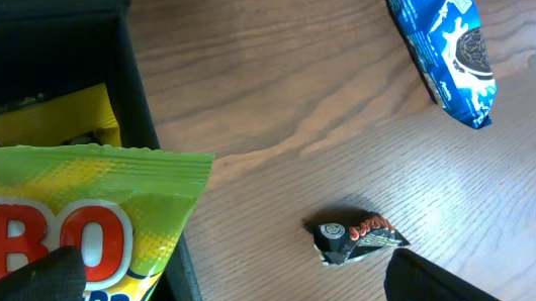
lateral gap from the fingertips to the candy at [357, 239] (millimeters): 86 right
horizontal and vertical fingertip correction for the gummy packet at [58, 230] (millimeters): 47 left / 12 up
gripper centering move for the yellow packet at [37, 132] (millimeters): 92 left / 10 up
forward reach from the gripper tips to the candy at [357, 239] (millimeters): 102
